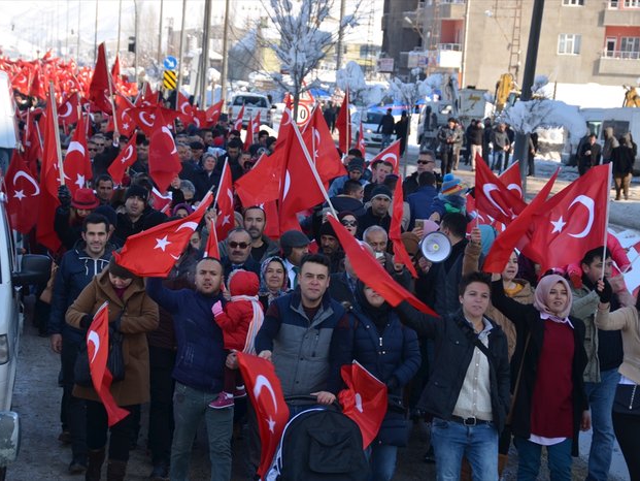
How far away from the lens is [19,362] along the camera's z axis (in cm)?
1045

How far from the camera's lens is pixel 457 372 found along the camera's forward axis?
6444 mm

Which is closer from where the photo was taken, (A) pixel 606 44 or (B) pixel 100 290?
(B) pixel 100 290

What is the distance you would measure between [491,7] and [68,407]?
66.2 meters

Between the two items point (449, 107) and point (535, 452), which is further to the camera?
point (449, 107)

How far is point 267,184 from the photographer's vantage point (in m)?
10.5

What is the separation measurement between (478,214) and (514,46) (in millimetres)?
63823

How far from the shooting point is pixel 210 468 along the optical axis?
26.2 ft

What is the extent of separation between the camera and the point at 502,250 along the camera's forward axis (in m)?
7.31

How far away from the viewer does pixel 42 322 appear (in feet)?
38.1

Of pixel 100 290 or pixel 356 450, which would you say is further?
pixel 100 290

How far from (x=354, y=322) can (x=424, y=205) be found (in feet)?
16.8

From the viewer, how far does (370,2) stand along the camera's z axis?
36671mm

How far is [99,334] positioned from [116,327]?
22 cm

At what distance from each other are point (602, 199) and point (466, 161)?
32336 millimetres

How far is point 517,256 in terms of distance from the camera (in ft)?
28.7

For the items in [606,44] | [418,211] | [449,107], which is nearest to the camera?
[418,211]

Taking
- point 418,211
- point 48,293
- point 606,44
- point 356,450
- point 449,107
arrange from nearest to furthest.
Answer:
point 356,450 < point 48,293 < point 418,211 < point 449,107 < point 606,44

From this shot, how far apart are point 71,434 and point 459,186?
5.08 metres

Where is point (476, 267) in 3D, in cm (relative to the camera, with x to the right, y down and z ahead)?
(98, 17, 743)

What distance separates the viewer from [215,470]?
7.00 metres

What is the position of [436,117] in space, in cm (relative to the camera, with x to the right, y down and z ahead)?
(417, -441, 4254)

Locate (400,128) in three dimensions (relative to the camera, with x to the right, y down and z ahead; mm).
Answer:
(2204, -3067, 32583)
